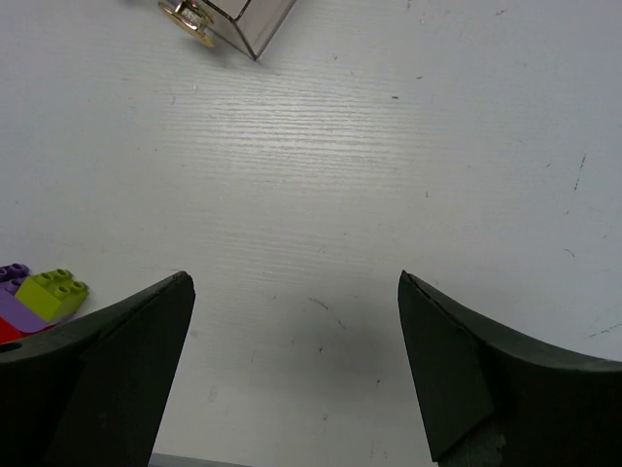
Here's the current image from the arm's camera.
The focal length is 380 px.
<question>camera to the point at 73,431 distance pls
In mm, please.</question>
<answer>about 76 mm</answer>
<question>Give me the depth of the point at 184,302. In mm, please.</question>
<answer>about 140 mm</answer>
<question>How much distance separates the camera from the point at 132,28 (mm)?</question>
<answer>about 281 mm</answer>
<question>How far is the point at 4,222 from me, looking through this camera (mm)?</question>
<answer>about 304 mm</answer>
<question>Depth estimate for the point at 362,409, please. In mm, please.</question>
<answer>about 298 mm</answer>
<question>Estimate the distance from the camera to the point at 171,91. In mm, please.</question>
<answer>about 284 mm</answer>
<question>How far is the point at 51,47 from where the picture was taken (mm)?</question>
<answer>about 287 mm</answer>
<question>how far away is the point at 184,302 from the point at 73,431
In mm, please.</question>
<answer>about 66 mm</answer>
